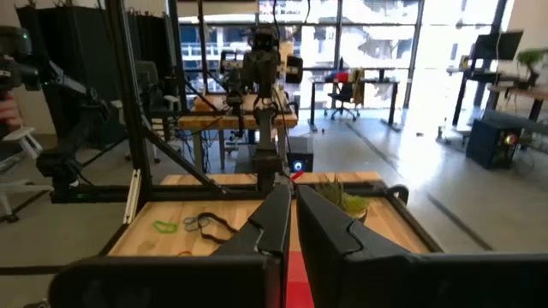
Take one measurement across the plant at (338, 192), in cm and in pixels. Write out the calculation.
Real span ≈ 12.7 cm
Edges: (324, 181), (366, 213)
Span in pixels = √((366 - 324)² + (213 - 181)²) = 53 px
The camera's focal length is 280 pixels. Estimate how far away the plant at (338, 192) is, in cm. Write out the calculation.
Distance = focal length · real span / span in pixels = 280 · 12.7 / 53 = 67.1 cm
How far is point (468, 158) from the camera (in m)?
3.32
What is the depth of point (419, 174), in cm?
293.3
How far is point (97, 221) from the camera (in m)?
2.18
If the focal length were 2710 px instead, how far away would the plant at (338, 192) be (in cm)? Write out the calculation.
Distance = focal length · real span / span in pixels = 2710 · 12.7 / 53 = 649.4 cm
